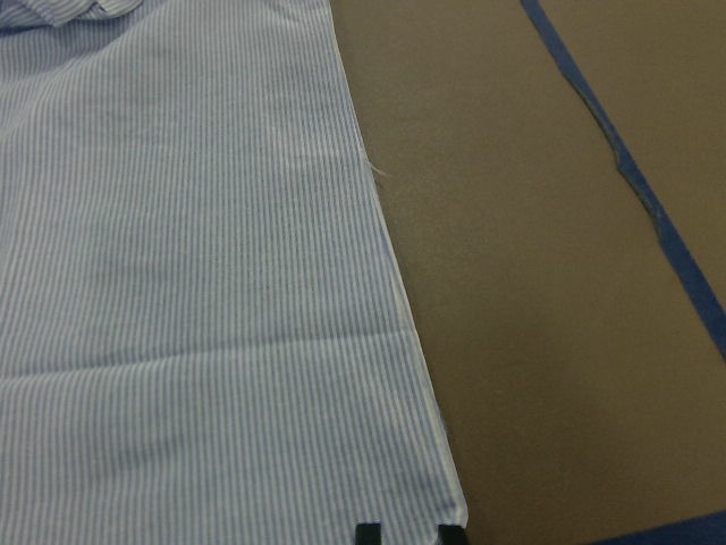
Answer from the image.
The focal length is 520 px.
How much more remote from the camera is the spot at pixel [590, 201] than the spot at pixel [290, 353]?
Around 3.3 centimetres
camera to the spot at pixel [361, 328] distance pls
Around 19.7 centimetres
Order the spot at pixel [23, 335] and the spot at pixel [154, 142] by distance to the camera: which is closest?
The spot at pixel [23, 335]
